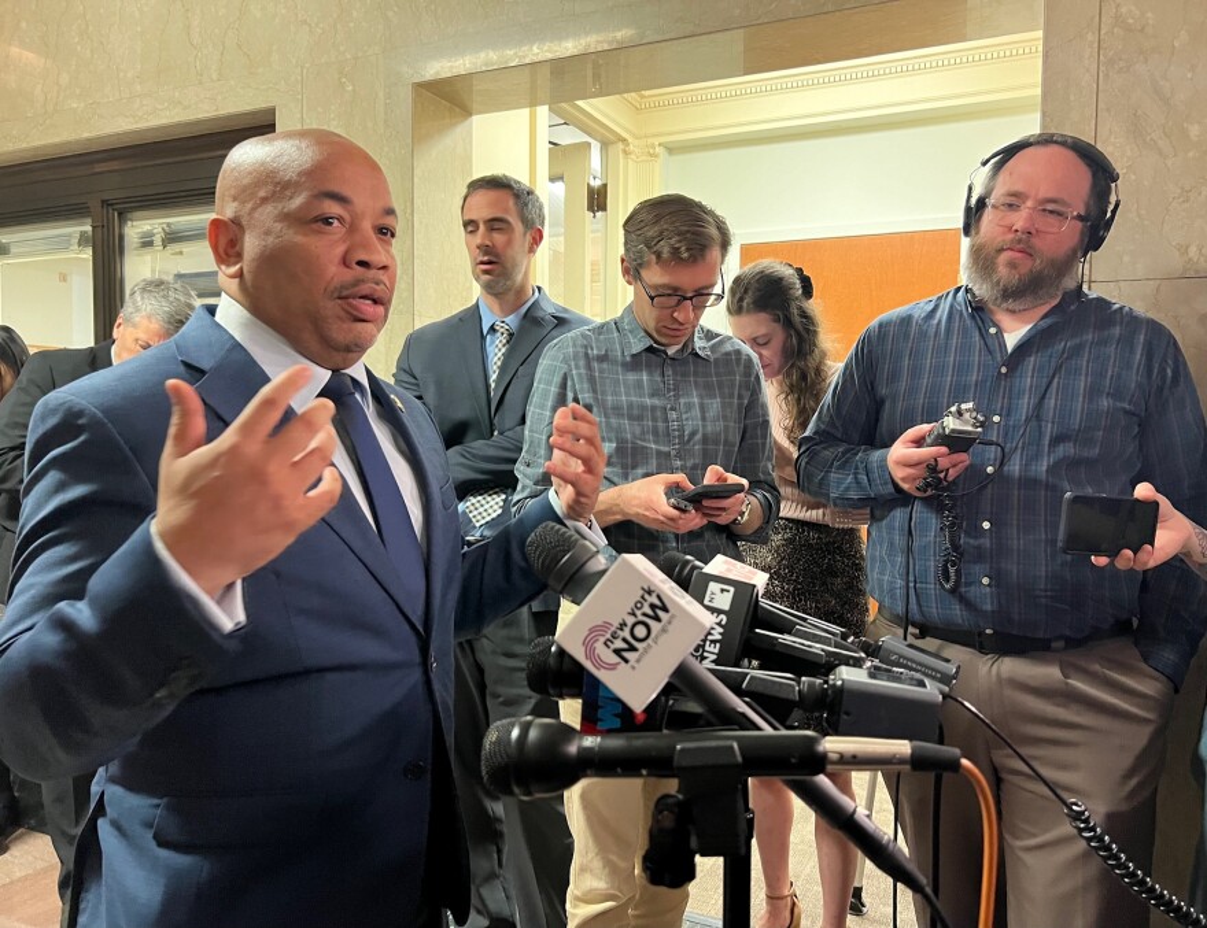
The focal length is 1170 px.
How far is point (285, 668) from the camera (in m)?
1.04
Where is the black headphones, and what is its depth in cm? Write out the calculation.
Location: (1078, 150)
Edge pixels: (971, 174), (1118, 188)
Size in the image = √((1118 − 971)² + (188 − 174)²) = 148 px
Actual size ≈ 19.0 cm
Depth = focal length × actual size ÷ size in the image = 1170 × 19.0 ÷ 148 = 150.2 cm
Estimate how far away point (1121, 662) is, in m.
1.48
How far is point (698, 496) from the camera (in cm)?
148.9
